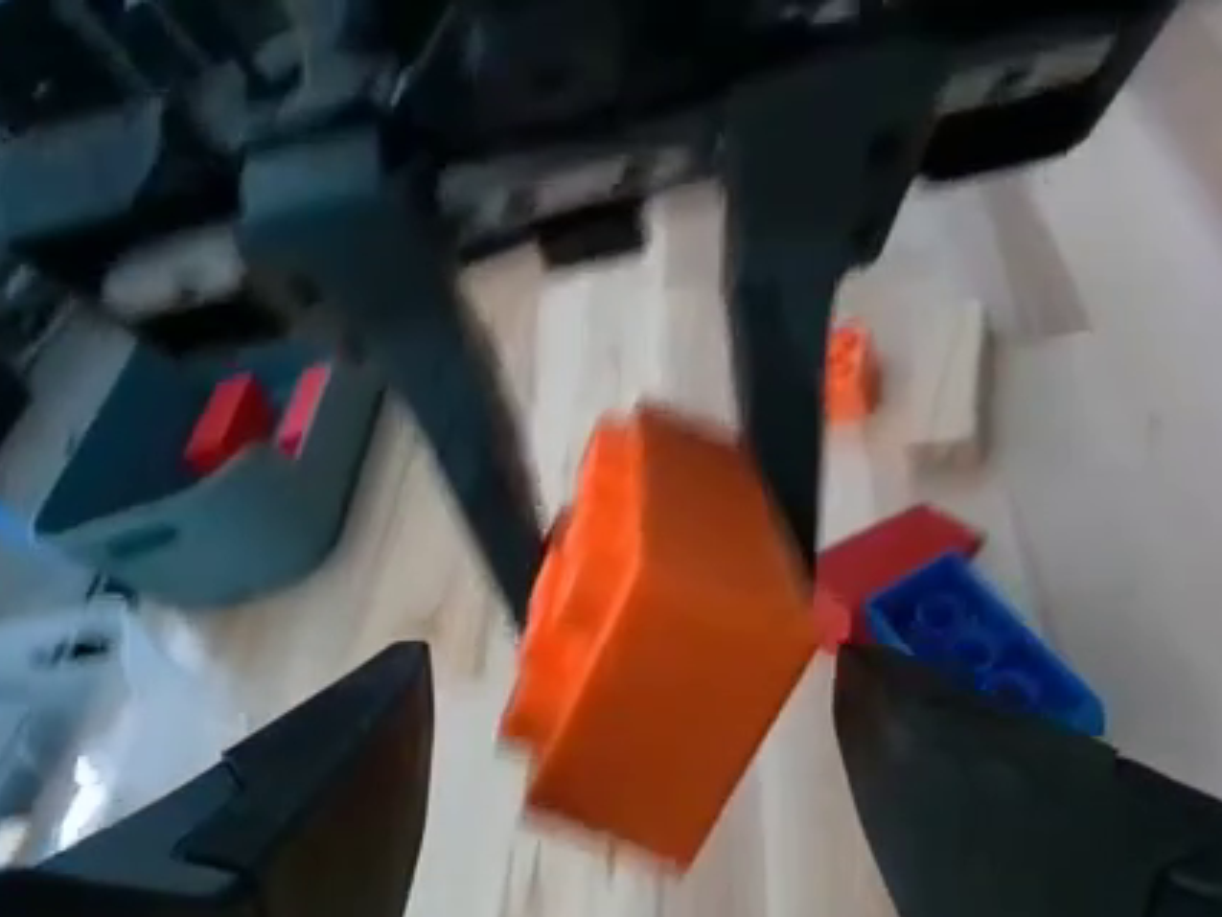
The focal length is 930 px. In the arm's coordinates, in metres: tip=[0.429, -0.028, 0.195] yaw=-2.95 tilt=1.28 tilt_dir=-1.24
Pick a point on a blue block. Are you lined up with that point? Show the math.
Blue block: pixel (944, 616)
Where the gripper would land if it went straight down: (632, 687)
Gap right in the picture ≈ 0.050 m
Gap up in the picture ≈ 0.125 m
Picture right, in the arm's axes = (cos(yaw), sin(yaw)) = (cos(-2.95), sin(-2.95)) = (-0.982, -0.190)
Picture up, in the arm's axes = (-sin(yaw), cos(yaw)) = (0.190, -0.982)
Move = gap right × picture right + gap up × picture up = 0.050 × (-0.982, -0.190) + 0.125 × (0.190, -0.982) = (-0.025, -0.132) m
New position = tip + move = (0.429, -0.028) + (-0.025, -0.132) = (0.404, -0.160) m
Length of the move = √((-0.025)² + (-0.132)²) = 0.134 m
Lined up (within 0.02 m)? 0.134 ≥ 0.02, so no
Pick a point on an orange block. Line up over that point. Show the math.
Orange block: pixel (855, 378)
Where the gripper would land if it went straight down: (632, 687)
Gap right in the picture ≈ 0.057 m
Gap up in the picture ≈ 0.244 m
Picture right, in the arm's axes = (cos(yaw), sin(yaw)) = (cos(-2.95), sin(-2.95)) = (-0.982, -0.190)
Picture up, in the arm's axes = (-sin(yaw), cos(yaw)) = (0.190, -0.982)
Move = gap right × picture right + gap up × picture up = 0.057 × (-0.982, -0.190) + 0.244 × (0.190, -0.982) = (-0.010, -0.250) m
New position = tip + move = (0.429, -0.028) + (-0.010, -0.250) = (0.419, -0.278) m
Length of the move = √((-0.010)² + (-0.250)²) = 0.250 m
Lined up before moving (within 0.02 m)? 0.250 ≥ 0.02, so no
